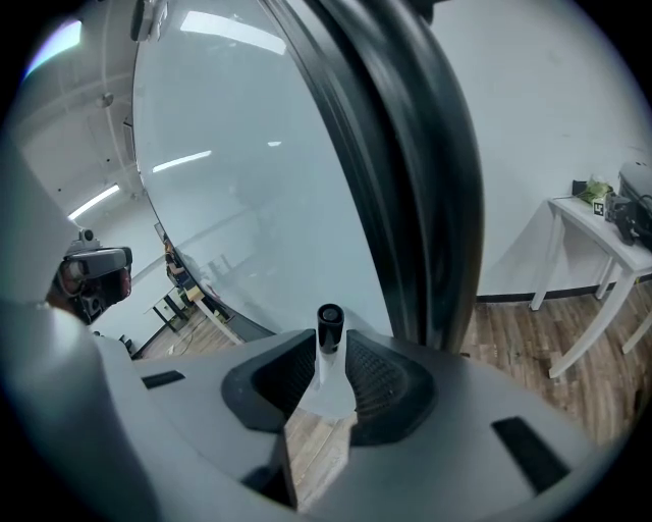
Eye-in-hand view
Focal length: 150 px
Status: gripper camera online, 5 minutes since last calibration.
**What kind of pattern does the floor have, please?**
Wood-grain planks

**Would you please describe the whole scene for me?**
The gripper's pale body and dark pads fill the bottom of the view, with a white, black-topped object resembling a marker between them. Behind it is a large glossy white panel with a thick black edge, reflecting bright ceiling lights. To the right, a white table holding several items stands on a wood-look floor against a white wall.

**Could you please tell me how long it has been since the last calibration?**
5 minutes

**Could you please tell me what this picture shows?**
A fisheye view from a gripper shows a white, black-topped object like a marker between its dark pads, in front of a large glossy white panel with a thick black edge.

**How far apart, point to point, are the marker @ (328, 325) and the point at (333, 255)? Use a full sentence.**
The distance from the marker @ (328, 325) to the point at (333, 255) is 5.2 cm.

